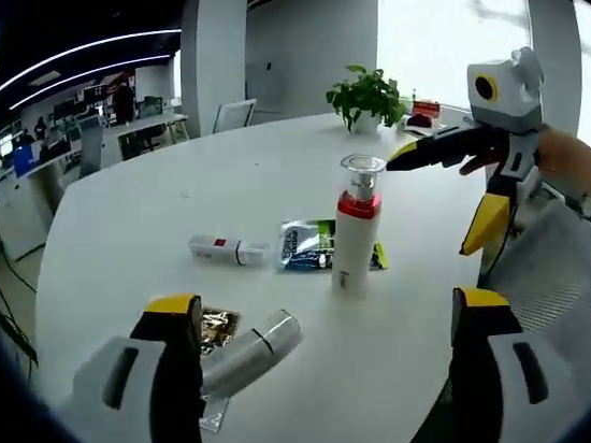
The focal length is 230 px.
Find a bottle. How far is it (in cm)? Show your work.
Location: (359, 208)
Edge pixels: (335, 222), (377, 226)
Size in the image = sqrt((377 - 335)**2 + (226 - 222)**2) = 42 px
Real size ~ 4.1 cm
Depth = focal length * real size / size in the image = 230 * 4.1 / 42 = 22.5 cm
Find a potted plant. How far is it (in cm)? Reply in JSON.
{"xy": [365, 102], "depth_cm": 96.0}
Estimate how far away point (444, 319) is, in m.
0.21
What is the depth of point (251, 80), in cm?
334.3
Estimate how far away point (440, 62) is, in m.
1.87
